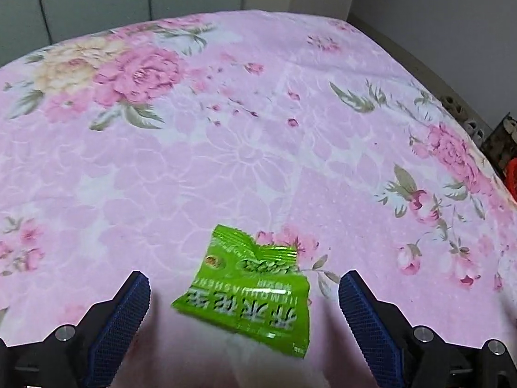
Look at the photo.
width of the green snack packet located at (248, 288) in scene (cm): 5.0
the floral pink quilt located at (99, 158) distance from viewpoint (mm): 172
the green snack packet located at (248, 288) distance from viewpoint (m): 0.114
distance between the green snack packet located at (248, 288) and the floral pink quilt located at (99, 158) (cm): 13.0
